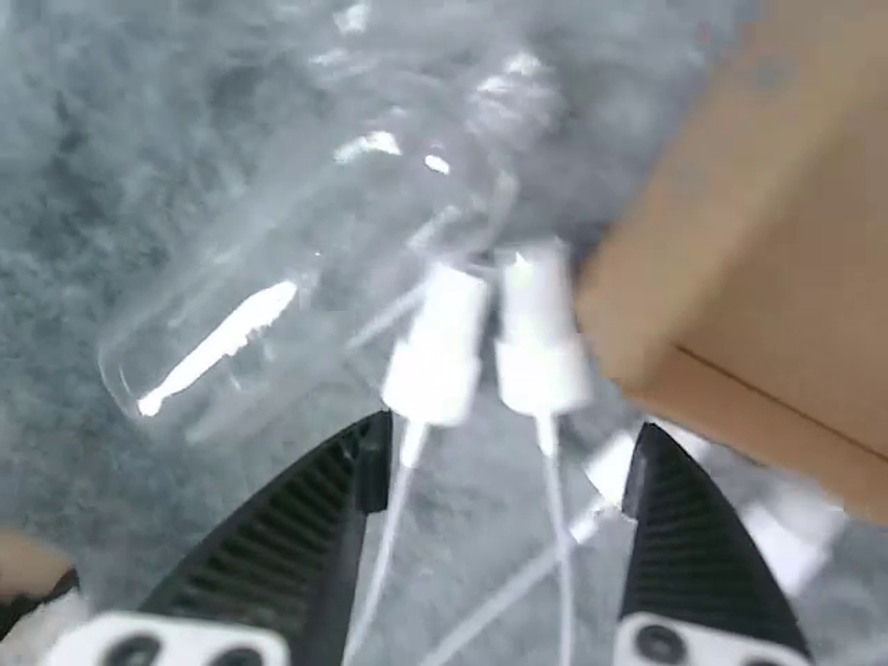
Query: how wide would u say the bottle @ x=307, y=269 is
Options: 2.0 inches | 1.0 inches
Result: 2.0 inches
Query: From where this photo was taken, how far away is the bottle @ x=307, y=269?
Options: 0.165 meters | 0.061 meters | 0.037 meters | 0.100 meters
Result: 0.165 meters
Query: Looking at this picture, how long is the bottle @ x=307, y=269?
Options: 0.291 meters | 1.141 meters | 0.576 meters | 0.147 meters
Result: 0.147 meters
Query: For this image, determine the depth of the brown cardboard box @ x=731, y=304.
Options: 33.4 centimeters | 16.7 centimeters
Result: 16.7 centimeters
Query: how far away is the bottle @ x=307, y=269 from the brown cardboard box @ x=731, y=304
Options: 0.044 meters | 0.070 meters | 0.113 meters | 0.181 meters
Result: 0.113 meters
